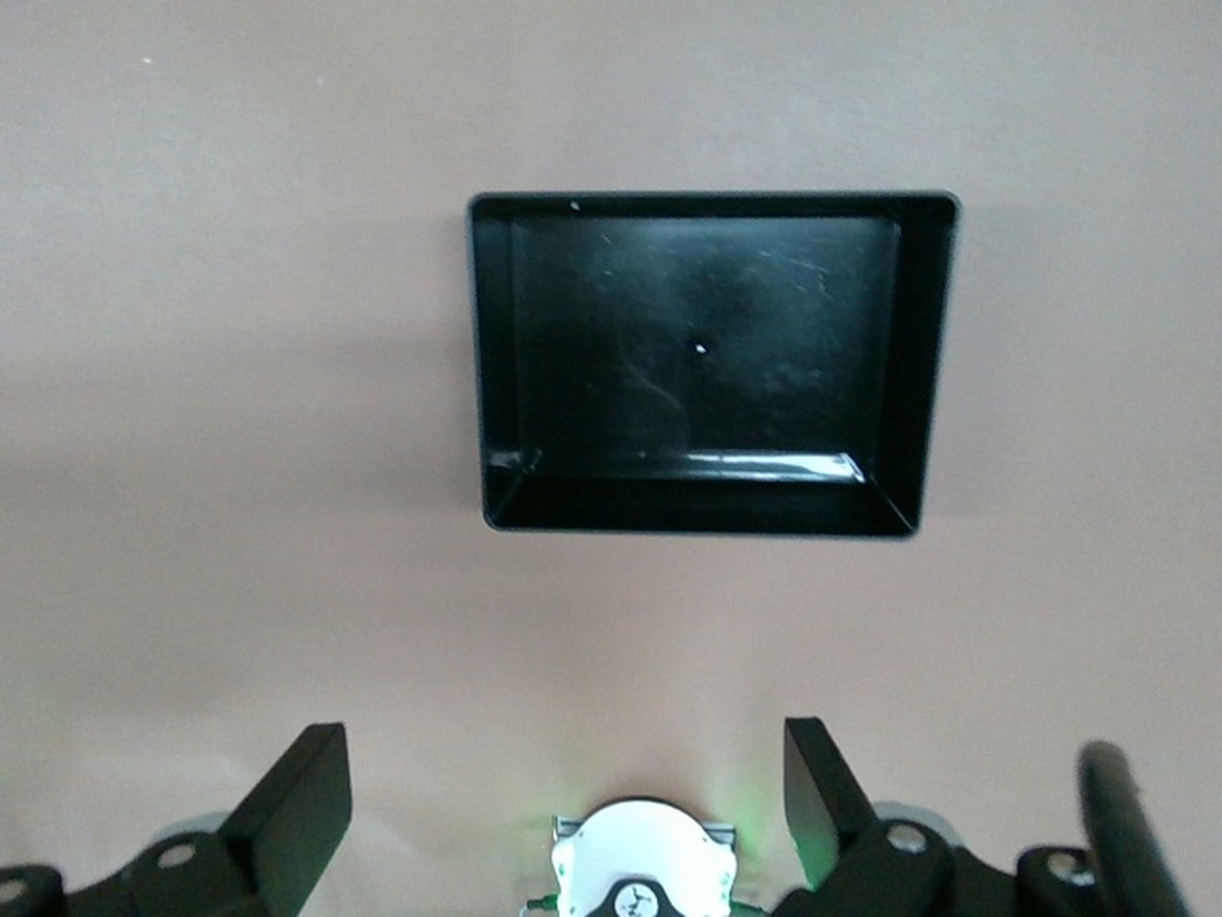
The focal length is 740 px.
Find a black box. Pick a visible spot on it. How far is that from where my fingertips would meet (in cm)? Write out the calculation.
Where the fingertips would meet: at (567, 730), depth ≈ 16.4 cm
Black box: at (695, 365), depth ≈ 60.6 cm
Forward = object depth − fingertip depth = 60.6 − 16.4 = 44.2 cm
Right of the fingertips ≈ 7.6 cm
Down from the fingertips ≈ -13.8 cm
Total distance = √(forward² + right² + down²) = √(44.2² + 7.6² + (-13.8)²) = 46.9 cm
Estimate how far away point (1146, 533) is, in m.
0.612
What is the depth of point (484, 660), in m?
0.708
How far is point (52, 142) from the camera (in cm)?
59.5
